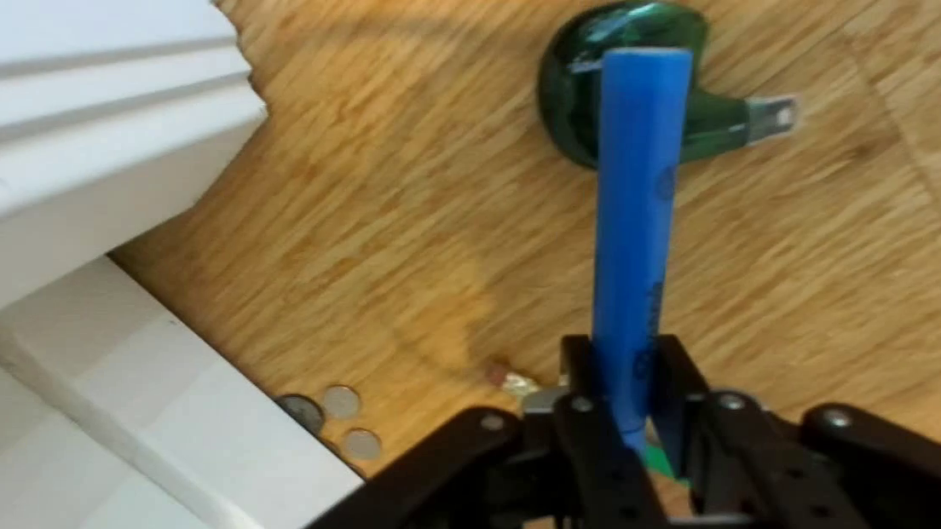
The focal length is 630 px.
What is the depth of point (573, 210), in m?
0.228
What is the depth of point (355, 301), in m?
0.257
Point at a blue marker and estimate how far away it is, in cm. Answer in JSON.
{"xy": [644, 73], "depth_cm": 12.1}
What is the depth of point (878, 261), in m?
0.224
